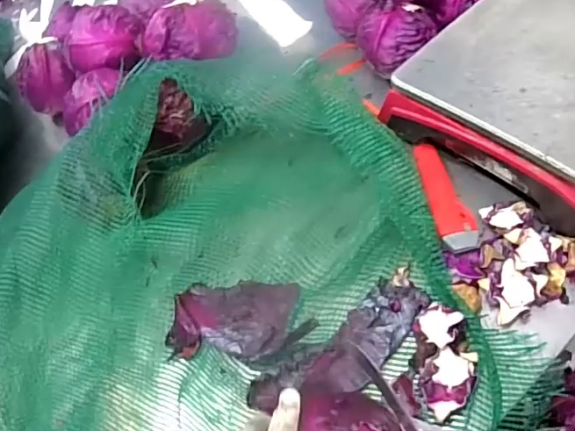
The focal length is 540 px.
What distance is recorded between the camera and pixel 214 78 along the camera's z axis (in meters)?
0.59

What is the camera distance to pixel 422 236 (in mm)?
491

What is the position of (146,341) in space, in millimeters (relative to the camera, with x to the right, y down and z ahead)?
(-143, 126, 522)

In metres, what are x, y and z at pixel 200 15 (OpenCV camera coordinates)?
(-0.116, -0.263, 0.667)

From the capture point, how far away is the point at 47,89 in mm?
737

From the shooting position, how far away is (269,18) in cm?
80.7

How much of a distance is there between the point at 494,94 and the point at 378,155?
0.421 feet

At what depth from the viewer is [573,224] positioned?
1.496 feet

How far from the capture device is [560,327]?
17.01 inches

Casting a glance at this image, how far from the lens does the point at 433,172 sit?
1.807ft

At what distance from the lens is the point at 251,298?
0.53 m

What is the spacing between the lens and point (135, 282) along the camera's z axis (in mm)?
534

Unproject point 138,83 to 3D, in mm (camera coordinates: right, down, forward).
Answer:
(-162, -144, 557)
